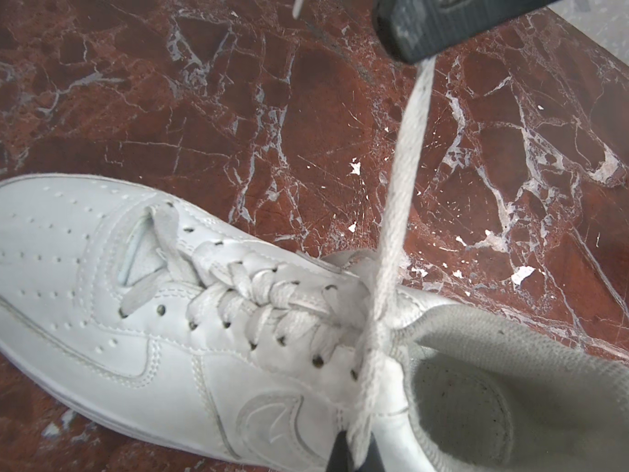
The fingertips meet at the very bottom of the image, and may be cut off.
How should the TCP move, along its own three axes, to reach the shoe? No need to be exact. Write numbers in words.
left by six centimetres, up by two centimetres, forward by three centimetres
